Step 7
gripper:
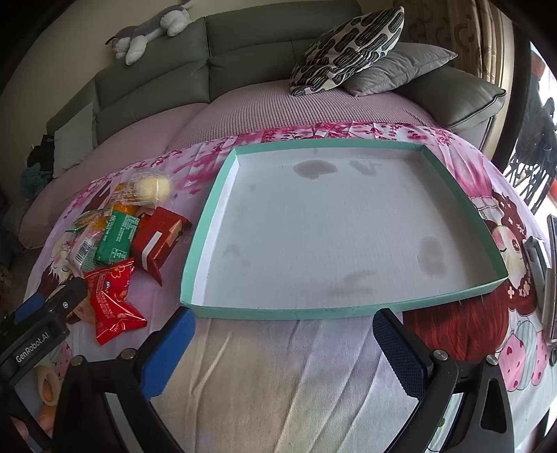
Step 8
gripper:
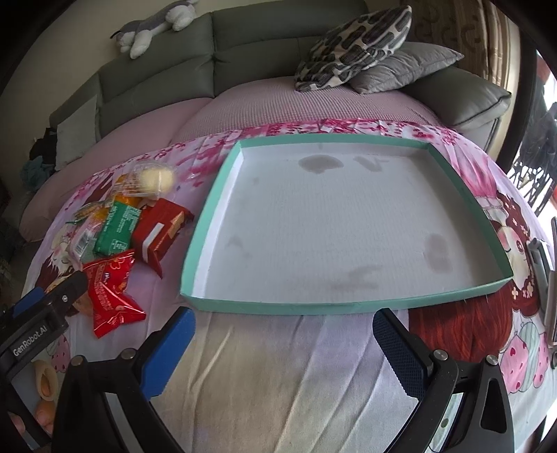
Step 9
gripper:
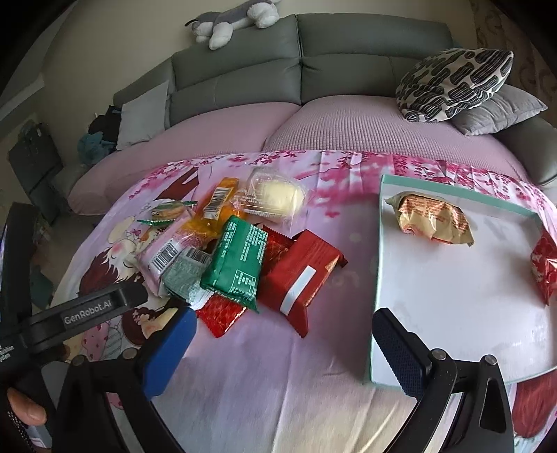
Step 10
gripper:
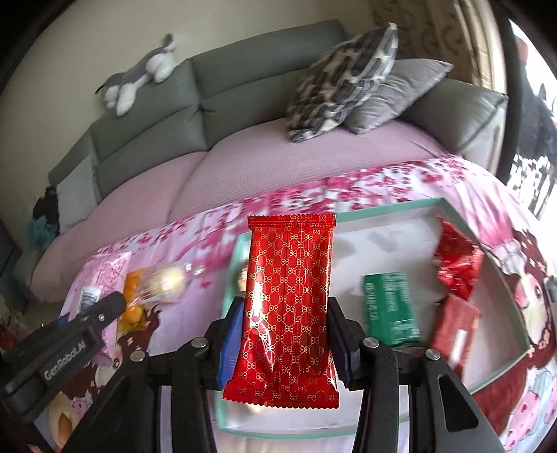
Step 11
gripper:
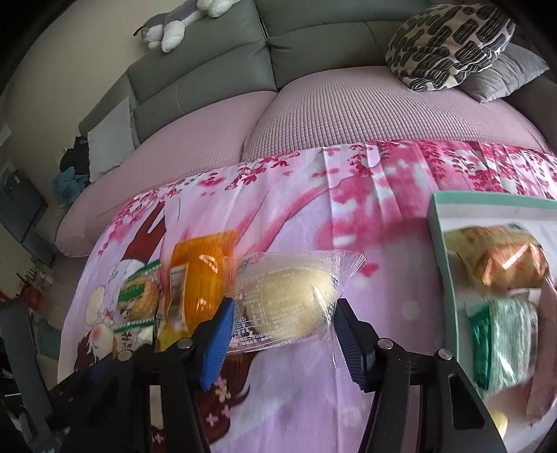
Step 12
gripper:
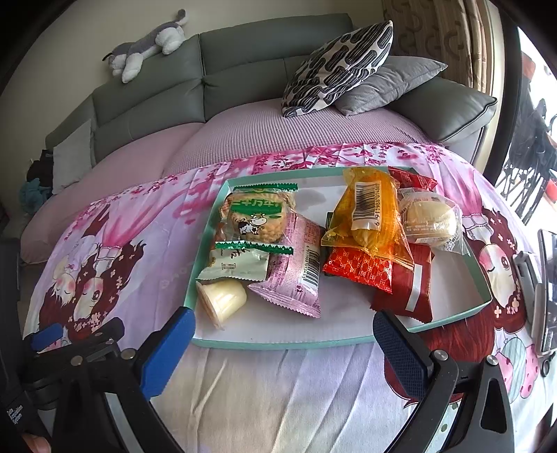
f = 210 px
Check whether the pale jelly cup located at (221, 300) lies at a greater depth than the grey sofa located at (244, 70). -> Nope
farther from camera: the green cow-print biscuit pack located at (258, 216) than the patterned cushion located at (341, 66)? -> Nope
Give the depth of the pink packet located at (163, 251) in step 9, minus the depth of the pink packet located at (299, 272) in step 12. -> 4.0 centimetres
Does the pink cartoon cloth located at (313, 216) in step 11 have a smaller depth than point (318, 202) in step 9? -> Yep
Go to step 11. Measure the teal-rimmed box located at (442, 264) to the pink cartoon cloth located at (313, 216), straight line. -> Around 12.1 centimetres
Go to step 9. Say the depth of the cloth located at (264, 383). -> Around 14.2 centimetres
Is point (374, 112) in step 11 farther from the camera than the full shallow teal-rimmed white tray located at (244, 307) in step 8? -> Yep
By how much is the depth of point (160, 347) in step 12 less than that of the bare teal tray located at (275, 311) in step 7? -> 7.3 centimetres
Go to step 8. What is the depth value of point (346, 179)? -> Around 24.1 centimetres
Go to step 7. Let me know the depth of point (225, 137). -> Around 39.5 centimetres
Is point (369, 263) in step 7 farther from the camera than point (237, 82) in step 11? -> Nope
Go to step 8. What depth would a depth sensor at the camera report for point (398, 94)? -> Around 43.5 centimetres
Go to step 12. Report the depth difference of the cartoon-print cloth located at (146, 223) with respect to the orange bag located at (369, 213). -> Around 16.5 centimetres
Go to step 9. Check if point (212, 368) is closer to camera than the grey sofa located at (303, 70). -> Yep
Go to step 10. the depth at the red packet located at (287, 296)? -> Around 11.2 centimetres
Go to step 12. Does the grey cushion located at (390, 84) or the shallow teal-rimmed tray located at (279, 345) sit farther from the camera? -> The grey cushion
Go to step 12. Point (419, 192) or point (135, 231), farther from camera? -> Point (135, 231)
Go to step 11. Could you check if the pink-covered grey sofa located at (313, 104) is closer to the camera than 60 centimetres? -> Yep
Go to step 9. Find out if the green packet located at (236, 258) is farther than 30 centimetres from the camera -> Nope
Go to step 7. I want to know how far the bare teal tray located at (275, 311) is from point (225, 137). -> Around 38.8 centimetres
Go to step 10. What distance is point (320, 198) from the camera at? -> Around 33.9 centimetres
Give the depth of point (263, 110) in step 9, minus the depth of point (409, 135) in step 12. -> 25.7 centimetres
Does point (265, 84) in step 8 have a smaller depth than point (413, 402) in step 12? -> Nope
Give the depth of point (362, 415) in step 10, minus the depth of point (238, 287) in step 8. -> -12.9 centimetres
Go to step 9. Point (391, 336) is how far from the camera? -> Around 8.3 centimetres
